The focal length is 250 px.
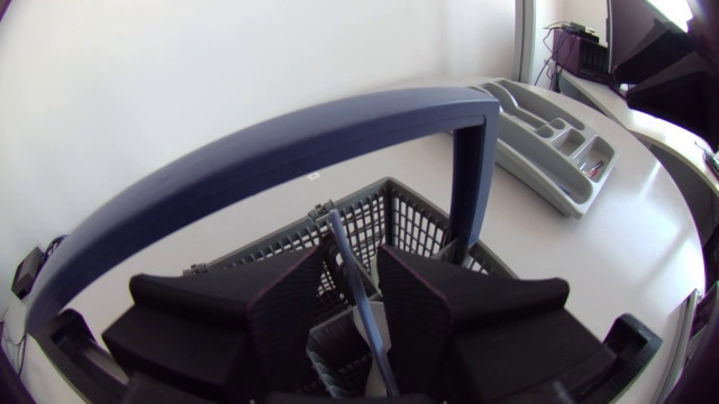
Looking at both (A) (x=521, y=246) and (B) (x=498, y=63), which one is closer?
(A) (x=521, y=246)

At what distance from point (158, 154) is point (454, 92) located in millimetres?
642

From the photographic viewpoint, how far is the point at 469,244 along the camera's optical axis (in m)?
0.135

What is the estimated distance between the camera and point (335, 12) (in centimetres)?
53.2

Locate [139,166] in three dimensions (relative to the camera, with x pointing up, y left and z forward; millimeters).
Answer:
(41, 511, 467)

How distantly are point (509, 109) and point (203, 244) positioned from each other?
64.4 centimetres

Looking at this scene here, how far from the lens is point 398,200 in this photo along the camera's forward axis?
187 millimetres

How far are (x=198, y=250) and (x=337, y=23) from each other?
0.586m

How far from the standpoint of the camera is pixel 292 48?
0.537 m

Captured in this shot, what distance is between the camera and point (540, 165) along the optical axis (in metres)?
0.331

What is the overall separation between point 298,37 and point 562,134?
0.598 m

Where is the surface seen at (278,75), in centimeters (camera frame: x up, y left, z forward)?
(25.7, 17.0, 55.4)

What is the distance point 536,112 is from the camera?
1.505 feet

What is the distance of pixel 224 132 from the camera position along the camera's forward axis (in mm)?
555

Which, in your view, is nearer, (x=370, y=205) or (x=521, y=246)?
(x=370, y=205)

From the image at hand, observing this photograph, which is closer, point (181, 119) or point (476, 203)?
point (476, 203)

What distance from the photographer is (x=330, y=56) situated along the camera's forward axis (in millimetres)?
592
